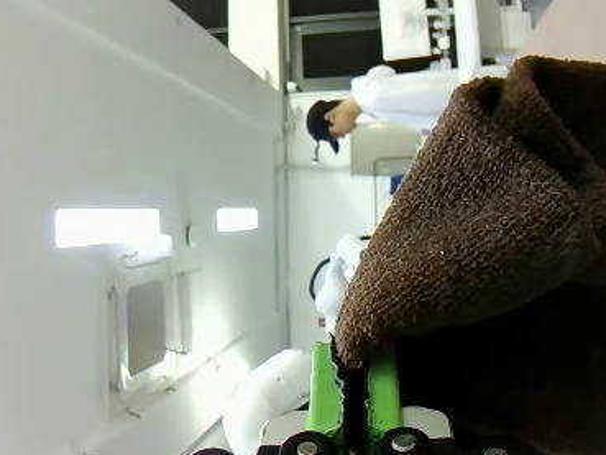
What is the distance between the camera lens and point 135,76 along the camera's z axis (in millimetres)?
3262

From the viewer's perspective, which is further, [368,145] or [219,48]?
[368,145]

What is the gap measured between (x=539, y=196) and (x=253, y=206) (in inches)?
207.23

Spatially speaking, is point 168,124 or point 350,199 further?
point 350,199

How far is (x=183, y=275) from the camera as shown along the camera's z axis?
379.8cm

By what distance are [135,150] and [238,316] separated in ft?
6.68

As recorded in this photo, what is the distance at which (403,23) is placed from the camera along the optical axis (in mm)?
5082

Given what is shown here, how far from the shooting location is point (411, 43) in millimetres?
5110

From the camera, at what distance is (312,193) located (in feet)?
20.21

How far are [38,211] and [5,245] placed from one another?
0.26 metres

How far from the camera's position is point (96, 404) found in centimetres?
273.6

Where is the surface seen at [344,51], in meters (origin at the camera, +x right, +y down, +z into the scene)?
(0.474, -1.910, 6.361)

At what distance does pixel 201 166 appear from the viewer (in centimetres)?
422.6

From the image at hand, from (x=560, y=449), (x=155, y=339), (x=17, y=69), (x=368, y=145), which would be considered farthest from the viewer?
(x=368, y=145)

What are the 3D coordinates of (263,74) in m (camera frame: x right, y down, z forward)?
(-0.386, -1.558, 5.979)

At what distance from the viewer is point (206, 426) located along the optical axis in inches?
157.61

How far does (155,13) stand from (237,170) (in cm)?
174.1

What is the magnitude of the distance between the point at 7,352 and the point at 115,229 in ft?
3.45

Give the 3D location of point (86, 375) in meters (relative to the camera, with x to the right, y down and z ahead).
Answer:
(-1.022, 0.718, 2.681)

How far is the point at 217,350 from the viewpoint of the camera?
14.202 ft

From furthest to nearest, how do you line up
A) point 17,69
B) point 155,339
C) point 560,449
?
1. point 155,339
2. point 17,69
3. point 560,449

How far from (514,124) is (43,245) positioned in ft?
8.34
